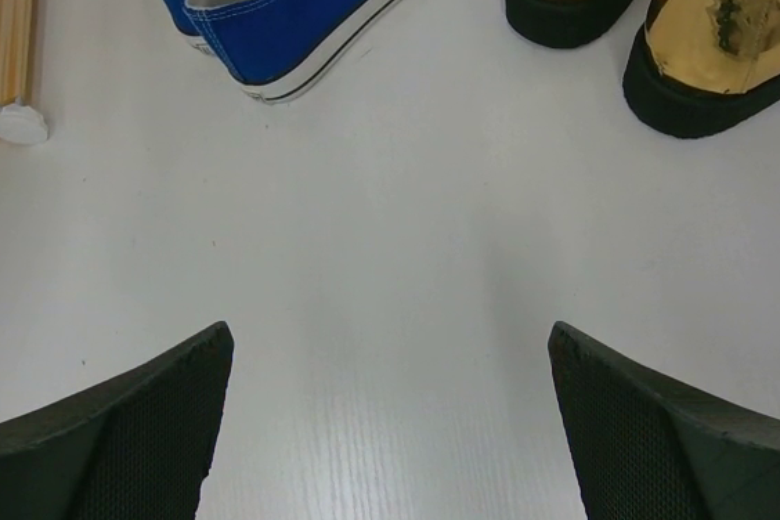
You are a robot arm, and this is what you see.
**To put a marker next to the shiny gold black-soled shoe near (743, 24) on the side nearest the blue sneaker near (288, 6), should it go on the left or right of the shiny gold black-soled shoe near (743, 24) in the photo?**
left

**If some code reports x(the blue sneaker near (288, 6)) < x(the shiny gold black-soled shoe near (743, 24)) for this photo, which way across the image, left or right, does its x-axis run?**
right

